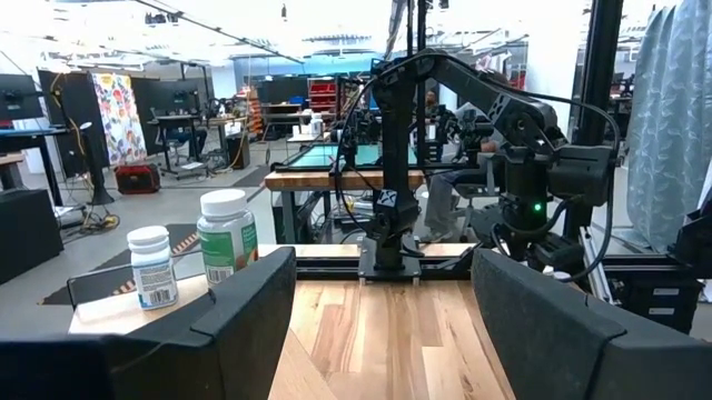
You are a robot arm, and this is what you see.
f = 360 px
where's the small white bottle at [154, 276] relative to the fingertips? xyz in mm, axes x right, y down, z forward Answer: -235, 62, 284
